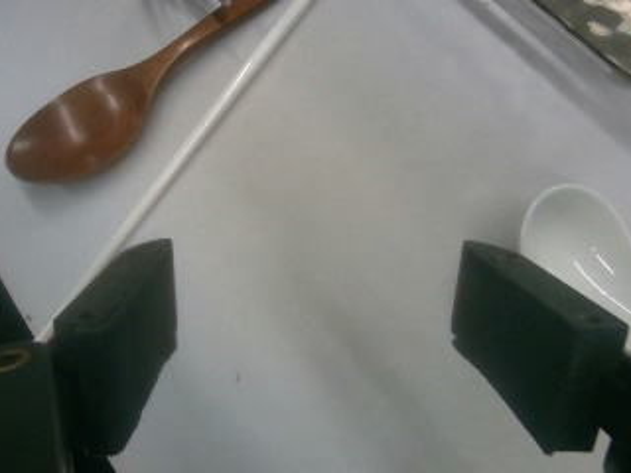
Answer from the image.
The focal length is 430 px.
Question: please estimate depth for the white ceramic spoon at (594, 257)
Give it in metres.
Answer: 0.164

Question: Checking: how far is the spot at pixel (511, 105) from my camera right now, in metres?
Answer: 0.194

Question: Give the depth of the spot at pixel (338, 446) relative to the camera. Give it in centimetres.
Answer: 16.0

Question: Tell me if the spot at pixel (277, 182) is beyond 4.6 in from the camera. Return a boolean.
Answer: True

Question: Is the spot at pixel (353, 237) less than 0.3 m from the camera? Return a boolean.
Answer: True

